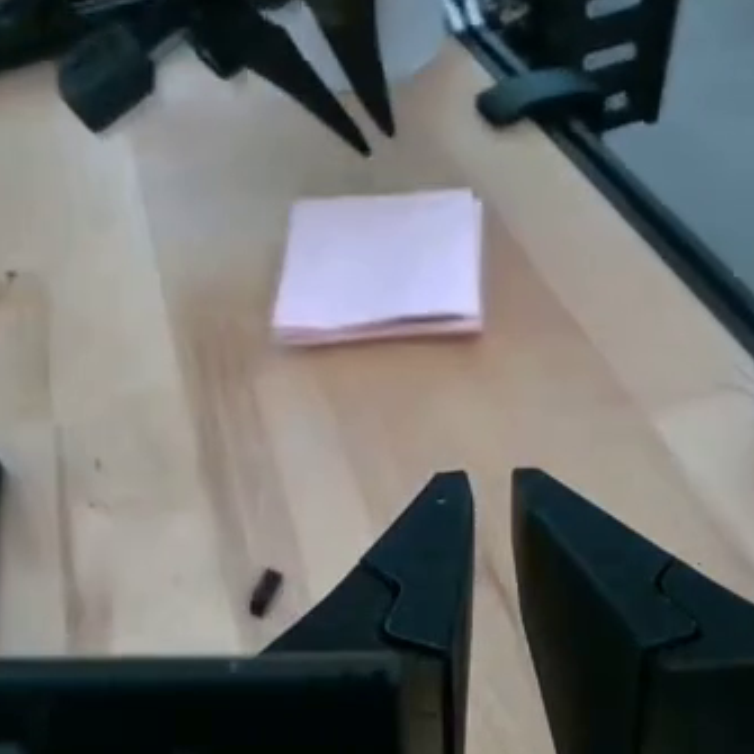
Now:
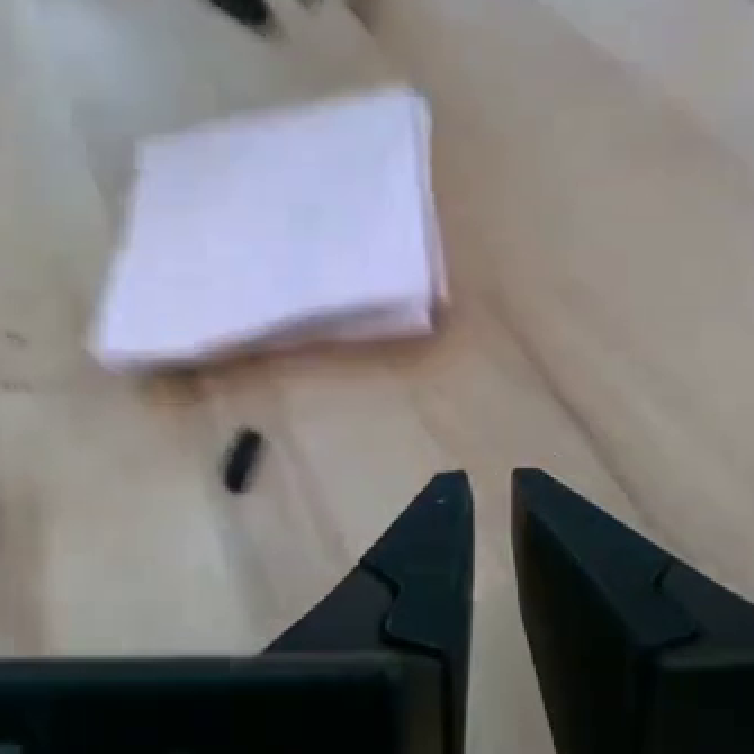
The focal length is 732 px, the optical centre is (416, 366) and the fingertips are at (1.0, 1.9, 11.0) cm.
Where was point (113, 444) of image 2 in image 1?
[167, 564]
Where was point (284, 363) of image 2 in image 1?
[303, 520]
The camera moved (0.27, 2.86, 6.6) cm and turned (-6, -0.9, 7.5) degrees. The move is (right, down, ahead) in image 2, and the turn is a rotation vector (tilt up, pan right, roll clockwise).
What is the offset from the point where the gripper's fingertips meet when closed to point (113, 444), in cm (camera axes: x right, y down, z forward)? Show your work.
In image 1: (167, 564)
Lens distortion: small
Corrected for the turn = (167, 564) rotated by (6, 0.9, -7.5) degrees = (208, 512)
Disparity in x = 208 − 113 = 95 px
Pixels from centre = 208 − 416 = -208 px
Depth = (focal length × move right − pixels from centre × move ahead) / disparity = (732 × 0.27 − (-208) × 6.6) / 95 = (197.64 − (-1372.8)) / 95 = 1570.44 / 95 = 16.5 cm
Right of the camera = (x − centre x) × depth / focal length = (113 − 416) × 16.5 / 732 = -6.8 cm
Down from the camera = (y − centre y) × depth / focal length = (444 − 366) × 16.5 / 732 = 1.8 cm
From the fingertips = (right, down, depth) − fingertips = (-6.8, 1.8, 16.5) − (1.0, 1.9, 11.0) = (-7.8, -0.1, 5.5) cm
Would the fingertips close on that exact spot? no
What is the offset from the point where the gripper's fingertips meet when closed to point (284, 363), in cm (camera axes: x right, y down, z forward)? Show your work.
In image 1: (303, 520)
Lens distortion: small
Corrected for the turn = (303, 520) rotated by (6, 0.9, -7.5) degrees = (332, 454)
Disparity in y = 454 − 363 = 91 px
Pixels from centre = 454 − 366 = 88 px
Depth = (focal length × move down − pixels from centre × move ahead) / disparity = (732 × 2.86 − 88 × 6.6) / 91 = (2093.52 − 580.8) / 91 = 1512.72 / 91 = 16.6 cm
Right of the camera = (x − centre x) × depth / focal length = (284 − 416) × 16.6 / 732 = -3.0 cm
Down from the camera = (y − centre y) × depth / focal length = (363 − 366) × 16.6 / 732 = -0.1 cm
From the fingertips = (right, down, depth) − fingertips = (-3.0, -0.1, 16.6) − (1.0, 1.9, 11.0) = (-4.0, -2.0, 5.6) cm
Would the fingertips close on that exact spot? no
